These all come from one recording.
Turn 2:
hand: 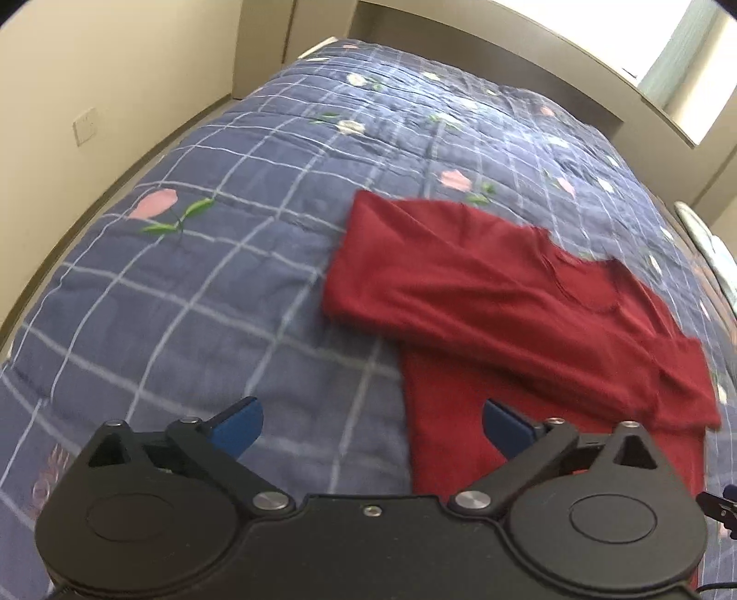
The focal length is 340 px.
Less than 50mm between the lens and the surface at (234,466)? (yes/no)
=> No
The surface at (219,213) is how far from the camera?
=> 270mm or so.
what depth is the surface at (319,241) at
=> 284mm or so.
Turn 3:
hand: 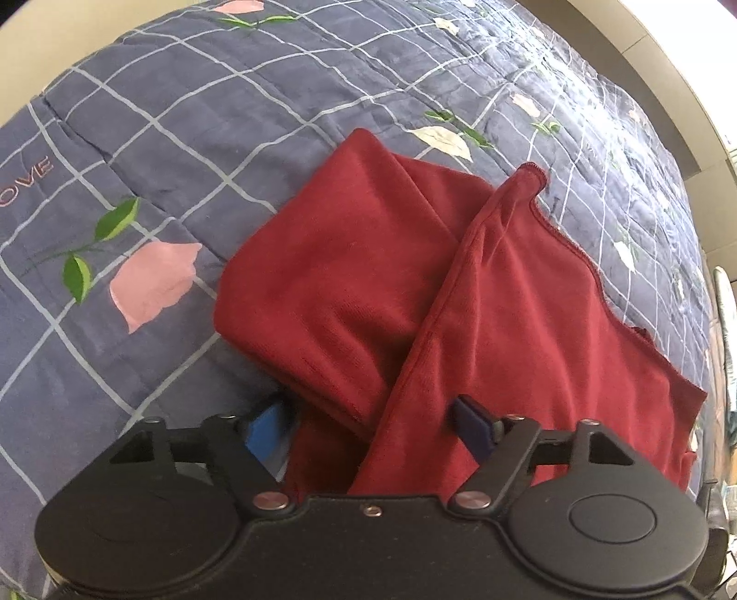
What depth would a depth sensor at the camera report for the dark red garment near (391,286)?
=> The depth is 167mm.
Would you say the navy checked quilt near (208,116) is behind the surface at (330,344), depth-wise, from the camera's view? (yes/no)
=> Yes
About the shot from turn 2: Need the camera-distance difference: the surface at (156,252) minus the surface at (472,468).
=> It's 36mm deeper.
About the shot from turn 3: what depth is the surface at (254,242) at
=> Its depth is about 145mm.
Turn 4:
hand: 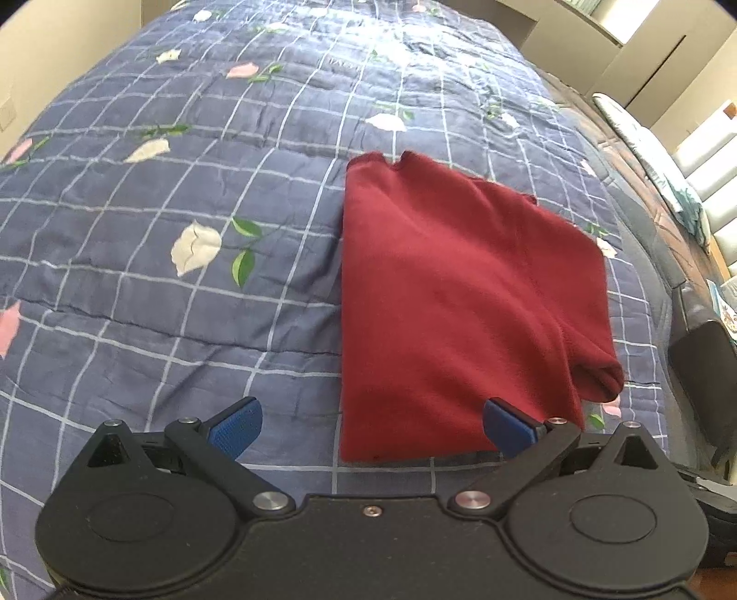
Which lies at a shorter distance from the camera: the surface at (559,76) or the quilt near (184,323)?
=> the quilt near (184,323)
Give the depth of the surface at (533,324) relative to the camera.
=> I'd estimate 240mm.
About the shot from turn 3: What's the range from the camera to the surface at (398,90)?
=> Its depth is about 246mm.
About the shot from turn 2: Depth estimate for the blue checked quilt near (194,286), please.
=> Somewhere near 224mm.
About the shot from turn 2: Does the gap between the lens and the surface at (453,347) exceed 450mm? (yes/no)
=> No
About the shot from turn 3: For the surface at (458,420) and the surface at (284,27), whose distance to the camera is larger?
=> The surface at (284,27) is more distant.
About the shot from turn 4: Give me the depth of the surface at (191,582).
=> 36mm from the camera.
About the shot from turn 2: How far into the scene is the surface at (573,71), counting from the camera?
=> I'd estimate 1046mm.
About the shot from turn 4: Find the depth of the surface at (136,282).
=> I'd say 223mm.
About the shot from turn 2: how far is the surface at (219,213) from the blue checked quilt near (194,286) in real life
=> approx 83mm
